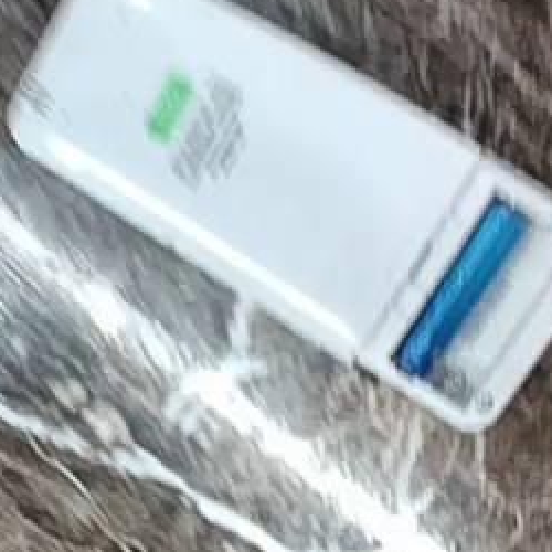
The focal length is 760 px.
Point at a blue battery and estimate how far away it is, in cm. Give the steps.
Position in the image: (489, 250)
Edge pixels: (408, 373), (514, 209)
Apparent size = √((514 - 408)² + (373 - 209)²) = 195 px
Physical size ≈ 4.2 cm
Distance from the camera = focal length · physical size / apparent size = 760 · 4.2 / 195 = 16.4 cm
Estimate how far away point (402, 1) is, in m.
0.164
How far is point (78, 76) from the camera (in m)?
0.176
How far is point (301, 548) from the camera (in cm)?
18.8
